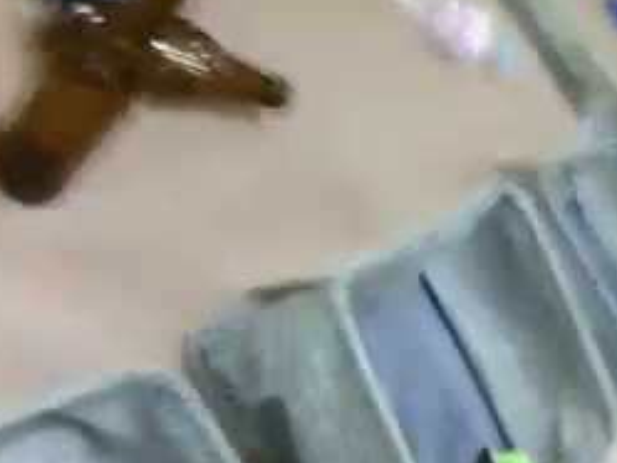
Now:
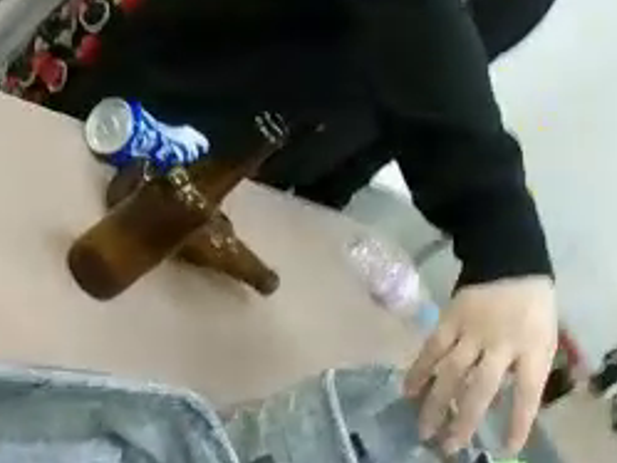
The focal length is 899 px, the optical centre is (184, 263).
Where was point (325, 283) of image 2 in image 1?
[366, 54]
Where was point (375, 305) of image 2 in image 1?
[437, 61]
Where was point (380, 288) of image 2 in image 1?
[441, 33]
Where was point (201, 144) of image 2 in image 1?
out of view
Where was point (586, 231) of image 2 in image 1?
out of view
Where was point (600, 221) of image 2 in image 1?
out of view
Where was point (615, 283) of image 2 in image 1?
out of view
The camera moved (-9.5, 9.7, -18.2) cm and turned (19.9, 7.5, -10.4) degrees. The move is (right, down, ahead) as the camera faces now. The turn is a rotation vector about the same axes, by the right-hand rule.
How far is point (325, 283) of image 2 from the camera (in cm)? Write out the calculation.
Same point in image 1: (366, 54)
Lens distortion: too large to triangulate
Depth ≈ 103.7 cm
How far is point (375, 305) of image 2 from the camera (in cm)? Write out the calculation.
Same point in image 1: (437, 61)
Lens distortion: too large to triangulate
Depth ≈ 111.6 cm
